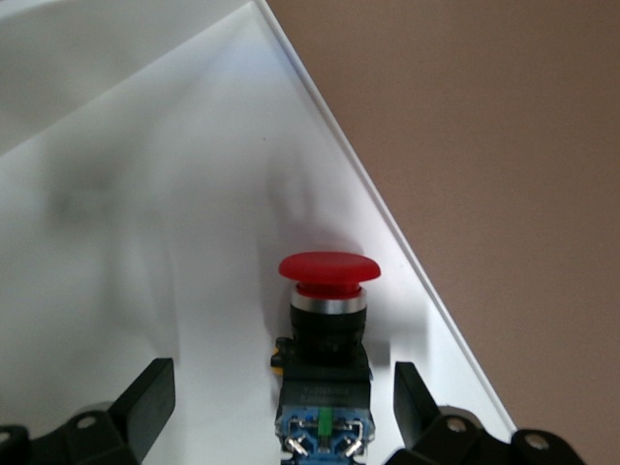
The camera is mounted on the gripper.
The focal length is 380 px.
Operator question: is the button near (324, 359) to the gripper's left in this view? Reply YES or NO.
NO.

